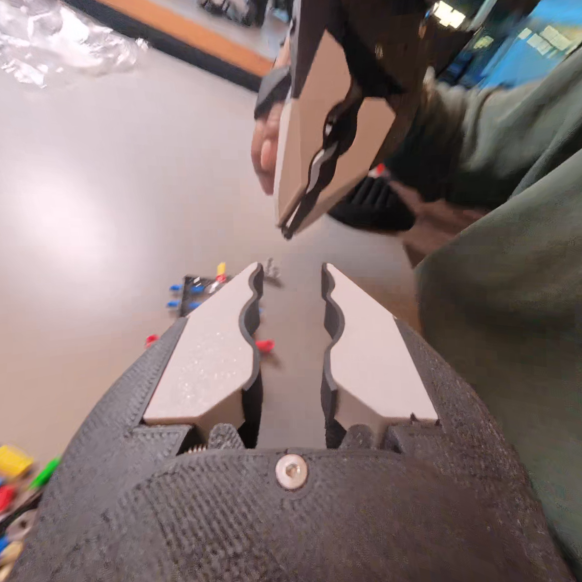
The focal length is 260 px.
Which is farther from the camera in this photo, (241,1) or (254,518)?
(241,1)

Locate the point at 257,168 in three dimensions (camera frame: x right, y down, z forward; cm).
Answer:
(-2.3, -8.5, 18.4)

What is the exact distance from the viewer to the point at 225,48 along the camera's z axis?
511mm

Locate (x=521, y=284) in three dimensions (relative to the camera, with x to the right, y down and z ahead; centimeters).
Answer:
(19.2, -0.5, 21.8)

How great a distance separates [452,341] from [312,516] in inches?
10.14

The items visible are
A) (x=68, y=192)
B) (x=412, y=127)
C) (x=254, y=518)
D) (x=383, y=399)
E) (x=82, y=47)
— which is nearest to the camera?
(x=254, y=518)

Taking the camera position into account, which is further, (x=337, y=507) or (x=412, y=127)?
(x=412, y=127)

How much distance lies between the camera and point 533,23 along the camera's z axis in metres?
3.910

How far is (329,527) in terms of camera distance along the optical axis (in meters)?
0.043

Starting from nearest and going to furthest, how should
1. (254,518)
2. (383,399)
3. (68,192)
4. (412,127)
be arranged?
(254,518)
(383,399)
(68,192)
(412,127)

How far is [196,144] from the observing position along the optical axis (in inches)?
14.22

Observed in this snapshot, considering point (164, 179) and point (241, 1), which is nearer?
point (164, 179)

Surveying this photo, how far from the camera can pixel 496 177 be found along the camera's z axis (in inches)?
12.09

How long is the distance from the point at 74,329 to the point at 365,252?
304mm

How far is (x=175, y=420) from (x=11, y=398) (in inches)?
5.73

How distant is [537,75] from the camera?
3886 mm

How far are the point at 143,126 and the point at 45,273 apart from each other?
0.825 feet

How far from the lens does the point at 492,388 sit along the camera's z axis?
0.207m

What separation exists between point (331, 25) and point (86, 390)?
0.243 m

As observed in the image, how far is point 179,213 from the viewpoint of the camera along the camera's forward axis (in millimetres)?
269

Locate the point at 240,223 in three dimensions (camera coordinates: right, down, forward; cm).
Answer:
(-5.5, -7.5, 29.4)

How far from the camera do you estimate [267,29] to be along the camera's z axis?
2.402 ft

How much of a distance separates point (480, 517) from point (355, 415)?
0.029m
